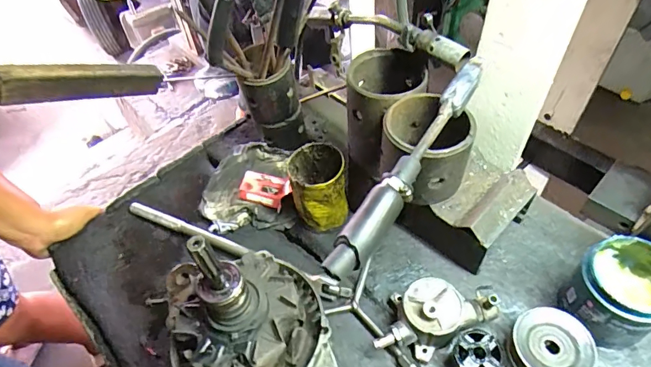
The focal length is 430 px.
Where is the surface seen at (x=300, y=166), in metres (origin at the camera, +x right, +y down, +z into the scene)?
(-0.035, -0.023, 0.604)

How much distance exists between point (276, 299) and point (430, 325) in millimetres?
204

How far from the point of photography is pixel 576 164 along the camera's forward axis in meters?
1.095

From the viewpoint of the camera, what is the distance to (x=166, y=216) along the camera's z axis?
2.117 feet

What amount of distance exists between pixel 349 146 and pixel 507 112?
1.087 ft

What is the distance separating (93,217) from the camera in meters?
0.664

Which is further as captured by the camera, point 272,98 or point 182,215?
point 182,215

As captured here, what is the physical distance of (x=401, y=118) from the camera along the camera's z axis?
0.450 m

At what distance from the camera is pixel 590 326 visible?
477mm

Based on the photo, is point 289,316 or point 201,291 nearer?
point 201,291

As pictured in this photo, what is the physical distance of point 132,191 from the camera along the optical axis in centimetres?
69.4

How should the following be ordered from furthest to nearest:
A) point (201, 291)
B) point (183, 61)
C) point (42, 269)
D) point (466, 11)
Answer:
point (183, 61) → point (466, 11) → point (42, 269) → point (201, 291)

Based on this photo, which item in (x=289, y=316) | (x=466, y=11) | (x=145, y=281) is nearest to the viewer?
(x=289, y=316)

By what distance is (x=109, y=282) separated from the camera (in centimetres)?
60.9

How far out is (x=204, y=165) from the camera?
2.452 feet

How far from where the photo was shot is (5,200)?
589mm

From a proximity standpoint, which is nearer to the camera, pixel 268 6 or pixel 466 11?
pixel 268 6

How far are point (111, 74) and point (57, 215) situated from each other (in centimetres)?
32.9

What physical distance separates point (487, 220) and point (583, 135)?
1.970m

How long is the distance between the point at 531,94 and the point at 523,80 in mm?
29

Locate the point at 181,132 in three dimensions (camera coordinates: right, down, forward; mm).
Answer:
(-779, -275, 2305)

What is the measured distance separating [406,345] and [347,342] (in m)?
0.072

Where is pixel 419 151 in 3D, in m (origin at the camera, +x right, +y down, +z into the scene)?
(0.085, -0.029, 0.391)
